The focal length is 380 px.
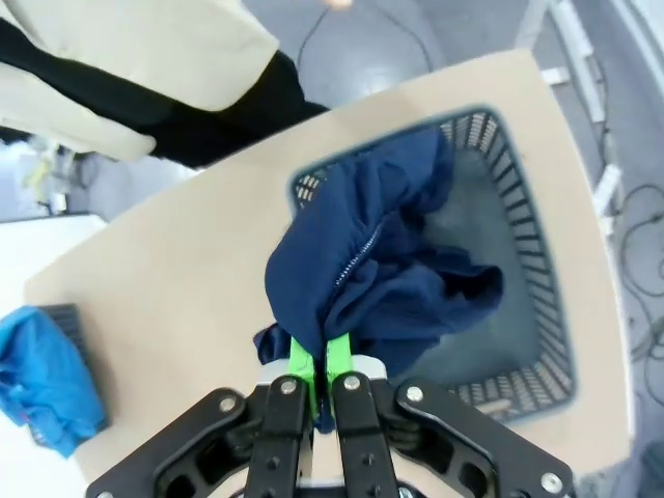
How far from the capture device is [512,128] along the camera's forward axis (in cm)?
41.8

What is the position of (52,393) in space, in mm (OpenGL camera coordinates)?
(-486, -237, -499)

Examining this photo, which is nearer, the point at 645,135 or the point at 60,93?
the point at 60,93

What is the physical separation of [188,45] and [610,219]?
1.40m

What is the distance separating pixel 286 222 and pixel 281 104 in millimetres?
443

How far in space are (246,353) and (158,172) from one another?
4.738ft

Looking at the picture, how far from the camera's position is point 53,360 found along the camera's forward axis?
0.50 m

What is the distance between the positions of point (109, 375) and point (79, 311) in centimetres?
14.7

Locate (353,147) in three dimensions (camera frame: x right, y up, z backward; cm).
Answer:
(2.0, 10.6, -35.7)

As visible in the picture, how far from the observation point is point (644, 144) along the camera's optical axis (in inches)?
41.04

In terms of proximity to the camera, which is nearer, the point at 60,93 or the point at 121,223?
the point at 60,93

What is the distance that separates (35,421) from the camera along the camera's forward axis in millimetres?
473

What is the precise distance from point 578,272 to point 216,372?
53.3cm

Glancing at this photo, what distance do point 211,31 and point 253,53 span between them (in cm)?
10.2

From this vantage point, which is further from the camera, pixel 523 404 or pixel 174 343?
pixel 174 343

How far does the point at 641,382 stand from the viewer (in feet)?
3.56

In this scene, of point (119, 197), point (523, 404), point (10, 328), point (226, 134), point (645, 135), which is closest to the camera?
point (523, 404)

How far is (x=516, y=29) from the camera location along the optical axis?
1178 millimetres

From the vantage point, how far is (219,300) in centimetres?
54.4

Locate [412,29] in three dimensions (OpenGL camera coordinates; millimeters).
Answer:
(320, 911, -1303)

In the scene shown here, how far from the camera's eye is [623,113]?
106.1cm

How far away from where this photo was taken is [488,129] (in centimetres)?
35.1

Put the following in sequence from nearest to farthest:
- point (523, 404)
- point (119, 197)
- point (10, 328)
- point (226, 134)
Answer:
point (523, 404) < point (10, 328) < point (226, 134) < point (119, 197)
